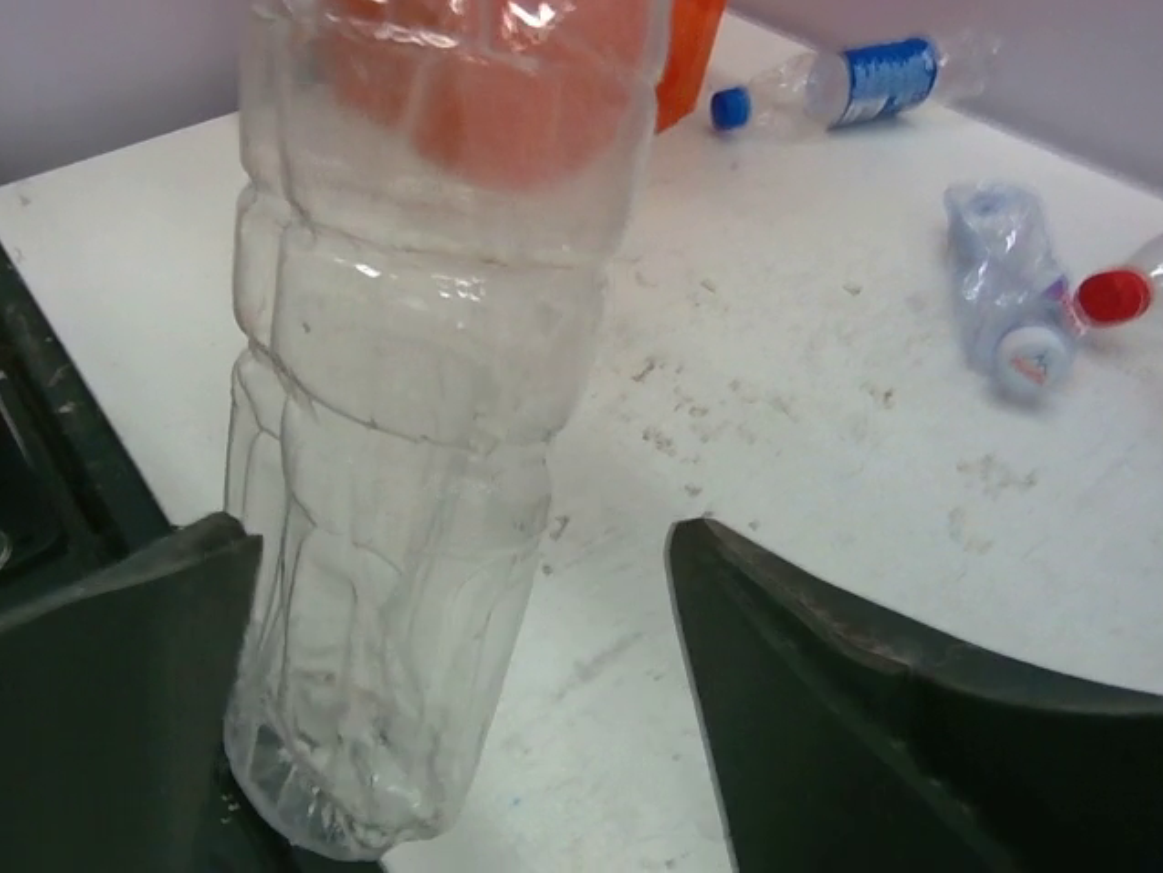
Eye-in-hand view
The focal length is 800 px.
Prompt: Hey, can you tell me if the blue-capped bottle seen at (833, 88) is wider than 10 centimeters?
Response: no

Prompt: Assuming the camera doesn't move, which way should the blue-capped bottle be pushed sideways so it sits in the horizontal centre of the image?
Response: left

